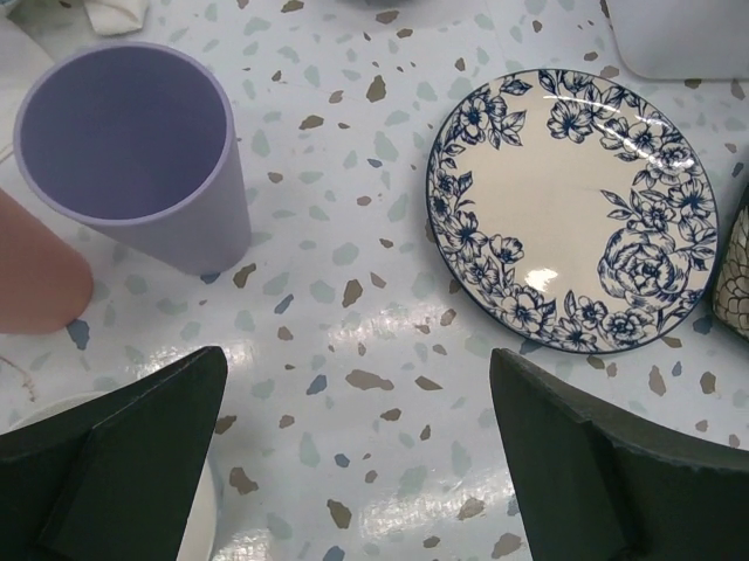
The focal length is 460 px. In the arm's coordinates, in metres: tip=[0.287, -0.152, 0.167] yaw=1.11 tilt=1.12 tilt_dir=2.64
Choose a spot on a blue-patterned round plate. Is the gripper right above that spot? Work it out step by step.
Blue-patterned round plate: at (574, 210)
Going straight down, the gripper lands at: (347, 387)
Error right in the picture ≈ 0.164 m
Error up in the picture ≈ 0.127 m
Picture right, in the arm's axes = (cos(yaw), sin(yaw)) = (cos(1.11), sin(1.11)) = (0.445, 0.896)
Picture up, in the arm's axes = (-sin(yaw), cos(yaw)) = (-0.896, 0.445)
Move = error right × picture right + error up × picture up = 0.164 × (0.445, 0.896) + 0.127 × (-0.896, 0.445) = (-0.041, 0.203) m
New position = tip + move = (0.287, -0.152) + (-0.041, 0.203) = (0.246, 0.051) m
Distance to move = √((-0.041)² + 0.203²) = 0.207 m
Lined up (within 0.02 m)? 0.207 ≥ 0.02, so no
